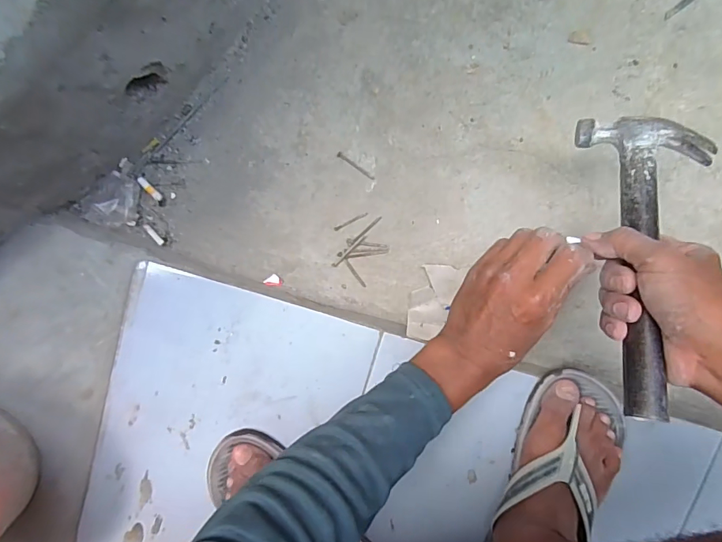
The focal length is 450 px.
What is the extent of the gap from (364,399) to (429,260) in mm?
222

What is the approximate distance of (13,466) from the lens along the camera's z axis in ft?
1.65

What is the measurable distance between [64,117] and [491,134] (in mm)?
420

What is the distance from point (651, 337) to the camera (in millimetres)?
312

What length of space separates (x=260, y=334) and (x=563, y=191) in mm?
377

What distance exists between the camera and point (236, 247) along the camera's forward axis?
0.53 m

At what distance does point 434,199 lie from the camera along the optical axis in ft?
1.67

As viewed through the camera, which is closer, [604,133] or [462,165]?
[604,133]

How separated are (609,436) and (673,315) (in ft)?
0.81

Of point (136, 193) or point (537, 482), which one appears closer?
point (537, 482)

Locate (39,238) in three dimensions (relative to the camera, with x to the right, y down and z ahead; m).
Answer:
(-0.355, -0.036, 0.497)

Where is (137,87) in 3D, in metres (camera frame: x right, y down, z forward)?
(-0.221, -0.182, 0.444)

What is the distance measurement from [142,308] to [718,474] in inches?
26.62

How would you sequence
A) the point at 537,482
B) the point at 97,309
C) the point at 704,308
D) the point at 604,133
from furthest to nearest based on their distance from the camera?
the point at 97,309
the point at 537,482
the point at 604,133
the point at 704,308

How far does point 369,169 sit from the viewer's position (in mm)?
509

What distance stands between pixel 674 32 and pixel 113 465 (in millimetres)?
798

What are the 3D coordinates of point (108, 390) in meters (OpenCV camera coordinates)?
(-0.299, 0.142, 0.534)

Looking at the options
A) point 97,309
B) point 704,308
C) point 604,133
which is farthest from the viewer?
point 97,309

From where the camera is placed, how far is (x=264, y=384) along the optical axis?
0.52 metres

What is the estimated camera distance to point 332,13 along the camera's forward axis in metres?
0.48

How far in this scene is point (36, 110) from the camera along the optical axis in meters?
0.37

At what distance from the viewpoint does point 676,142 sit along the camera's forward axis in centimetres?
37.6
